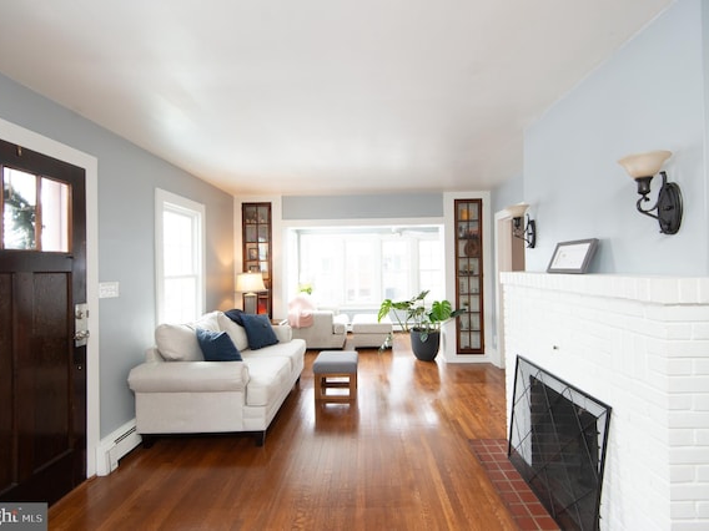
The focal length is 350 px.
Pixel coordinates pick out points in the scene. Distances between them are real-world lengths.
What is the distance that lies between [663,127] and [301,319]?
15.7 feet

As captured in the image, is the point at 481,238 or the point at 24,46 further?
the point at 481,238

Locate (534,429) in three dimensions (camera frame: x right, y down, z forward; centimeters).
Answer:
(113, 103, 216)

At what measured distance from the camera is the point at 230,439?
286 centimetres

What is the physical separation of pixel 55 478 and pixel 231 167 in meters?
2.81

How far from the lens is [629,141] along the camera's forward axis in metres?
1.58

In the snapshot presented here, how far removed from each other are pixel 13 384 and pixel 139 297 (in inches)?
43.6

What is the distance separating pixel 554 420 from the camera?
1.93 m

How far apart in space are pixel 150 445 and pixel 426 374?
3.03 meters

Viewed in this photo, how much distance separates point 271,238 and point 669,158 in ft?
14.8

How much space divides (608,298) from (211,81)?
2278mm

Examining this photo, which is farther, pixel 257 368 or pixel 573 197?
pixel 257 368

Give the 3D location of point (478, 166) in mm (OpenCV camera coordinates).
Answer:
(1333, -1062, 3714)

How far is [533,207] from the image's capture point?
2.54 metres

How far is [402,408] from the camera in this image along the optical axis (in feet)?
11.1

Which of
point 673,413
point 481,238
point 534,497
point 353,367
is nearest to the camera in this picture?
point 673,413

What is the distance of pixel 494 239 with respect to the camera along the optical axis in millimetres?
4824

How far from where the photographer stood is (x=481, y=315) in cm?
501

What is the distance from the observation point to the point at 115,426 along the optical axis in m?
2.60

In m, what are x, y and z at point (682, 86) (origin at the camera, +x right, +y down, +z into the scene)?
(1.25, -0.69, 1.31)

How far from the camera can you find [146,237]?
10.0 ft

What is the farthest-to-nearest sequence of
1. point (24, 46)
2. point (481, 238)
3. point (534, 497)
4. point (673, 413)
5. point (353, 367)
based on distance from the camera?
point (481, 238) > point (353, 367) > point (534, 497) > point (24, 46) > point (673, 413)

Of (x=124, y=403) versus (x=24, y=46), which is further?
(x=124, y=403)
